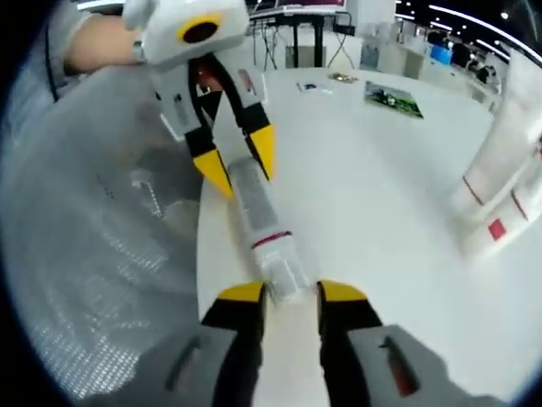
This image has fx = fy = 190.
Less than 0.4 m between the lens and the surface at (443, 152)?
yes
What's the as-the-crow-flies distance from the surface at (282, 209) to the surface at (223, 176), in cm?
5.8 cm
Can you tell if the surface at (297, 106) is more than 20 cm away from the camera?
yes
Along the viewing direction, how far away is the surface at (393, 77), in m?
0.410 m
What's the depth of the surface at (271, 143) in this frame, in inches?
6.2 in
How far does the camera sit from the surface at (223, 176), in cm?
15.8 cm
